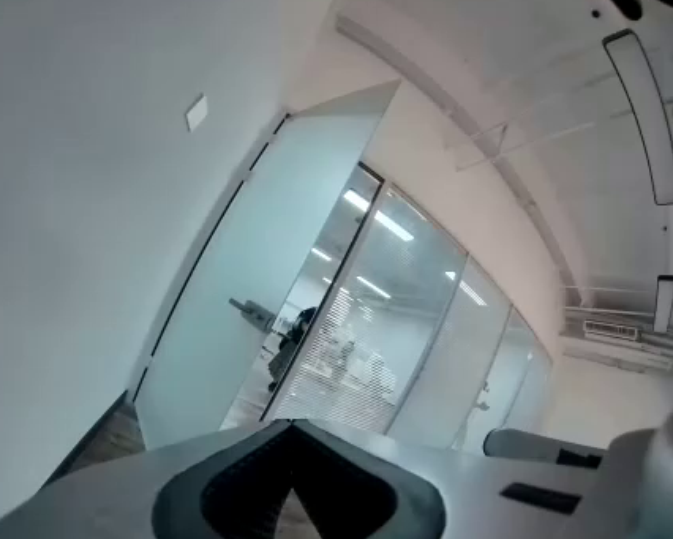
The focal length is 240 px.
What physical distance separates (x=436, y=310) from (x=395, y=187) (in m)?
1.11

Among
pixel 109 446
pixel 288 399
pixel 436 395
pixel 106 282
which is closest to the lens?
pixel 106 282

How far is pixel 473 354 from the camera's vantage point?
231.6cm

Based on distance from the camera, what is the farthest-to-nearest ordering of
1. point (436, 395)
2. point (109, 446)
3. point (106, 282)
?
point (436, 395) > point (109, 446) > point (106, 282)

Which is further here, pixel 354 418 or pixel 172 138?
pixel 354 418

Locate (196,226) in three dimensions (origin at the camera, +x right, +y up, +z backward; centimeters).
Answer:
(-80.6, 27.4, -125.3)

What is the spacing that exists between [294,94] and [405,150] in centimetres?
99.2

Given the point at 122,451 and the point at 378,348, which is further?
the point at 378,348

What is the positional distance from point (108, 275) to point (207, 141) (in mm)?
599

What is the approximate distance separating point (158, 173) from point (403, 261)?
5.790 ft

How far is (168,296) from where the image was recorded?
4.126ft

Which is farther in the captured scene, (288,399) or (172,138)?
(288,399)

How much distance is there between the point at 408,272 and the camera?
6.508 ft

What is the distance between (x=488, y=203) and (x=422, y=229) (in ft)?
3.43

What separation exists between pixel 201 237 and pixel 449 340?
7.402 ft

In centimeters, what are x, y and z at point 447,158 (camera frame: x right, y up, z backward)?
(107.4, 105.4, -219.8)

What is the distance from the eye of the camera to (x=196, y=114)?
0.58 m

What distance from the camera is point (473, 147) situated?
2364mm

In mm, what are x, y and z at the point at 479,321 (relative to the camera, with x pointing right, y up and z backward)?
(1497, -496, -2352)

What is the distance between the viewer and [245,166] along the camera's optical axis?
147.1cm

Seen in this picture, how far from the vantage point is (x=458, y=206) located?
2.24 meters

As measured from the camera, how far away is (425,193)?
2.08 m

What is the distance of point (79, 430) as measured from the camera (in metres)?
0.50
